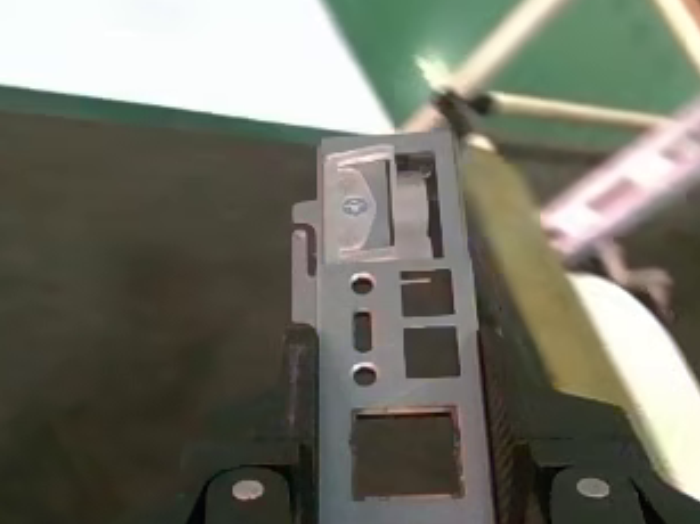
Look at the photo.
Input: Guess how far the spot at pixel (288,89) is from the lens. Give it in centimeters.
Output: 63.5
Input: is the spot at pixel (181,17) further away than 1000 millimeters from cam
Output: no
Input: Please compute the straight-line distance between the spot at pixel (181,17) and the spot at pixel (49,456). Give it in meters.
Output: 0.413
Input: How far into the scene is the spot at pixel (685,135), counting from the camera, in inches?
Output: 19.7
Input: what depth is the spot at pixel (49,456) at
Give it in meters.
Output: 0.243
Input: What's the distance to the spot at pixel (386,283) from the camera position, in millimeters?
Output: 177
